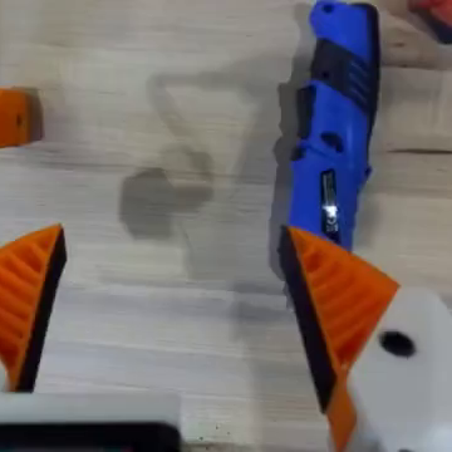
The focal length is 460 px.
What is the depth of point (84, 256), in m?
0.372
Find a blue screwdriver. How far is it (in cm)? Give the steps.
Pixel: (335, 113)
Edge pixels: (297, 120), (372, 128)
Size in the image = √((372 − 297)² + (128 − 120)²) = 75 px
Physical size ≈ 4.9 cm
Depth = focal length × physical size / size in the image = 460 × 4.9 / 75 = 30.1 cm
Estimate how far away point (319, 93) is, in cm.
30.5
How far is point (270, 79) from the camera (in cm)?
33.5
